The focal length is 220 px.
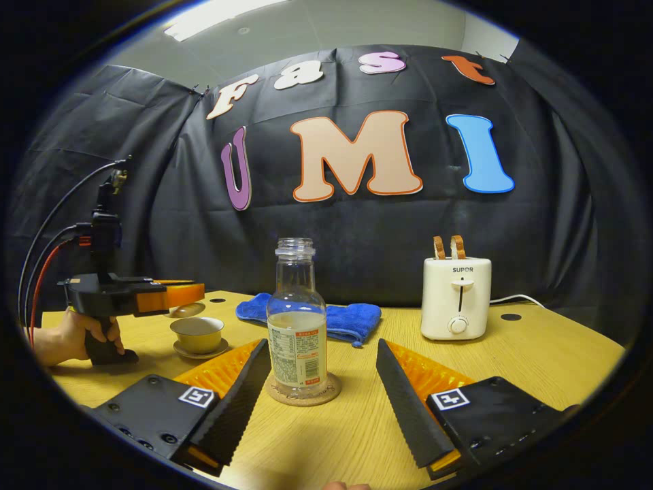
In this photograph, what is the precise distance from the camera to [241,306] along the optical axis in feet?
1.76

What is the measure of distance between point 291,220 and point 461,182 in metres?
0.56

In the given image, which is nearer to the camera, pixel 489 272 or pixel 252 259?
pixel 489 272

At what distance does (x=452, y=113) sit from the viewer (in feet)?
1.68

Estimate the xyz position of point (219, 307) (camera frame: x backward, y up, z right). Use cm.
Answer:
(-61.9, -22.7, -35.0)

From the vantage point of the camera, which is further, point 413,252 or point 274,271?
point 274,271

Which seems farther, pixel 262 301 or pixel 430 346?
pixel 262 301

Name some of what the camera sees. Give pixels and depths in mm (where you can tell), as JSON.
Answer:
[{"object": "water bottle", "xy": [296, 320]}, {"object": "teacup", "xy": [196, 334], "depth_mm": 286}]

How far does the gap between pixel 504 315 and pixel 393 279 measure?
0.37 m

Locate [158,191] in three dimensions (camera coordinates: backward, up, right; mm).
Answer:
(-943, 357, -974)

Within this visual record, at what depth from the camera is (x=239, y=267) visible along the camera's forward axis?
777 millimetres

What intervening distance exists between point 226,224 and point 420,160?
2.415 ft

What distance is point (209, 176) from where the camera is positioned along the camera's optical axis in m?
0.83

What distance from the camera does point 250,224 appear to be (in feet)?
2.47

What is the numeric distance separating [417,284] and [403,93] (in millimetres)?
753

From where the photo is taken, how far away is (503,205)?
0.48m

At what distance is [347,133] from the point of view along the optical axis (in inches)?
24.75

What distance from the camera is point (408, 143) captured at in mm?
572
